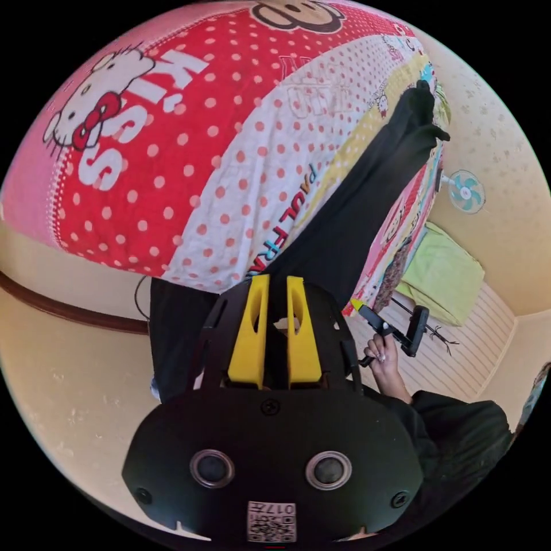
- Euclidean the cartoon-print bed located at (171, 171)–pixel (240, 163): 0.05 meters
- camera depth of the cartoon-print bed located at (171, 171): 0.08 meters
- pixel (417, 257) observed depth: 1.44 meters
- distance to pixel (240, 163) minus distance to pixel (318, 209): -0.09 meters
